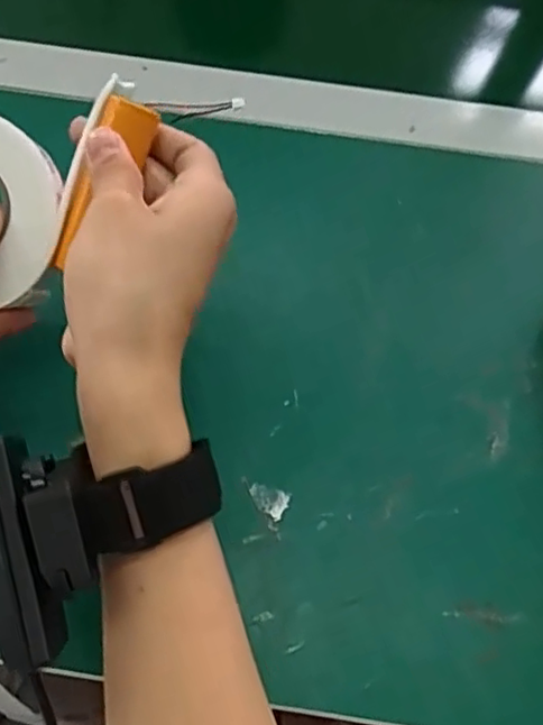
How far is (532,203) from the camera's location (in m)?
0.403

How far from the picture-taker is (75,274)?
0.229 meters

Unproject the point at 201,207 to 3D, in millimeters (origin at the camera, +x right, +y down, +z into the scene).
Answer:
(-25, -53, 244)

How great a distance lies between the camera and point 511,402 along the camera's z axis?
0.352 metres

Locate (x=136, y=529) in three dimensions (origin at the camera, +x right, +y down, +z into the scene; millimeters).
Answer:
(-44, 54, 225)

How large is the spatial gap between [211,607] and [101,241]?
124 mm

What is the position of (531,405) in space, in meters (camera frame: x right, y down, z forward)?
(0.121, 0.021, 0.352)

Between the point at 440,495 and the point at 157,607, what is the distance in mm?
150

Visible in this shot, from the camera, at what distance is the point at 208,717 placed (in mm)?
225

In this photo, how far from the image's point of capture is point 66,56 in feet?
1.344

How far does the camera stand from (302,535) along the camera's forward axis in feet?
1.017

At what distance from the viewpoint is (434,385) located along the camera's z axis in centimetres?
35.3

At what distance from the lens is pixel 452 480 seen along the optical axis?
32.9 centimetres

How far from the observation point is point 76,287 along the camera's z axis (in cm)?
22.9
